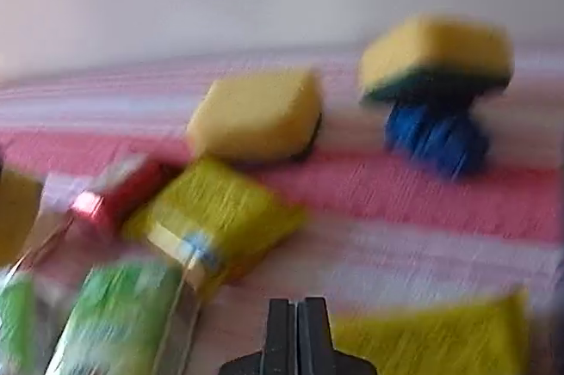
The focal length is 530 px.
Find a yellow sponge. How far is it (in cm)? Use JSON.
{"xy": [249, 118], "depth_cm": 27.3}
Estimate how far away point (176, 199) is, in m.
0.26
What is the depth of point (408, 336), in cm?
16.5
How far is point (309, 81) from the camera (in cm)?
28.5
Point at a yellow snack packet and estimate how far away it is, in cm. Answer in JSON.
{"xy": [216, 219], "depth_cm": 23.5}
